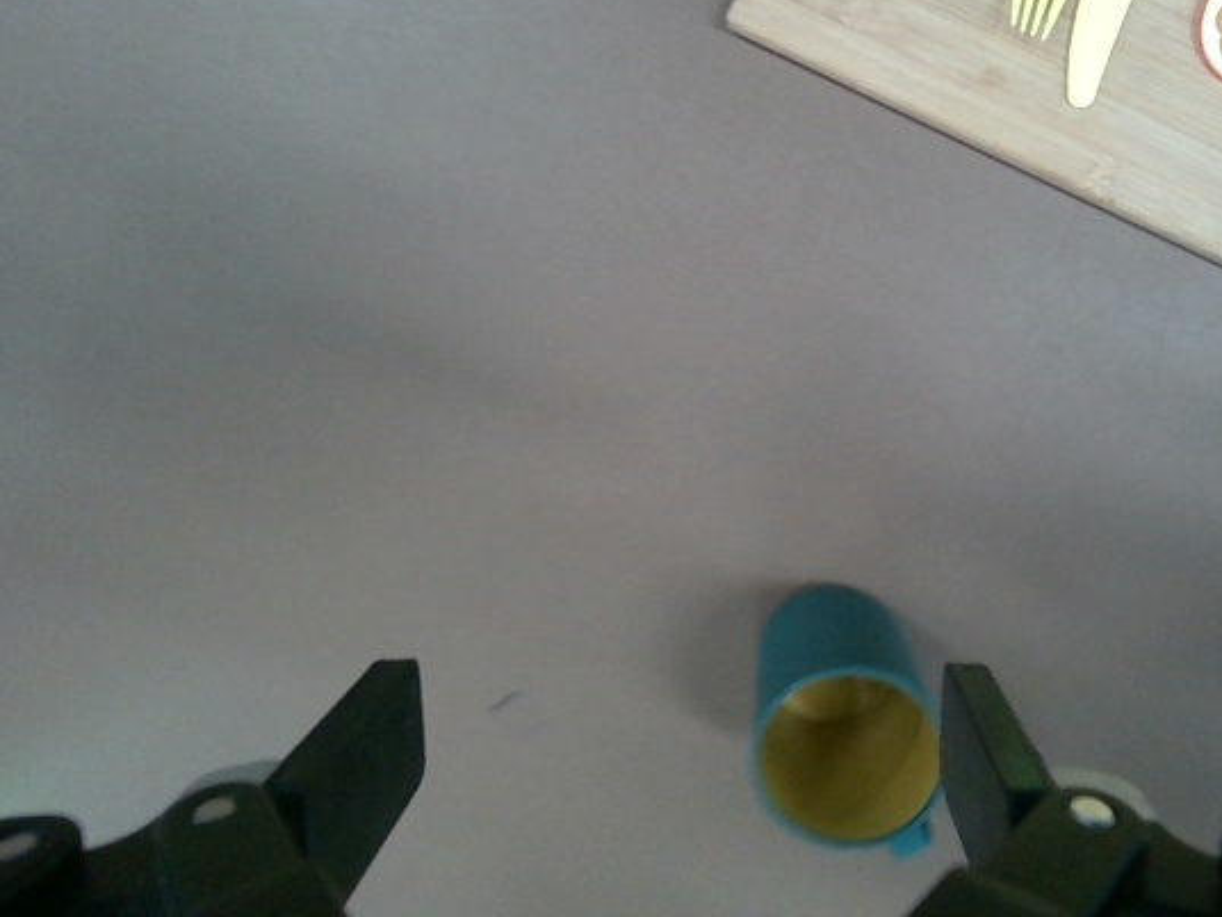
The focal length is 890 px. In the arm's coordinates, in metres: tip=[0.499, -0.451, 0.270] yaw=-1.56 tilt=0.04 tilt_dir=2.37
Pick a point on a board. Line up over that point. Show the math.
Board: at (958, 28)
Spot straight below the gripper: (731, 439)
Error right in the picture ~ 0.107 m
Error up in the picture ~ 0.190 m
Picture right, in the arm's axes = (cos(yaw), sin(yaw)) = (cos(-1.56), sin(-1.56)) = (0.011, -1.000)
Picture up, in the arm's axes = (-sin(yaw), cos(yaw)) = (1.000, 0.011)
Move = error right * picture right + error up * picture up = 0.107 * (0.011, -1.000) + 0.190 * (1.000, 0.011) = (0.191, -0.105) m
Goal = tip + move = (0.499, -0.451) + (0.191, -0.105) = (0.690, -0.556) m
Distance to move = sqrt(0.191**2 + (-0.105)**2) = 0.218 m
Already lined up (within 0.02 m)? 0.218 >= 0.02, so no
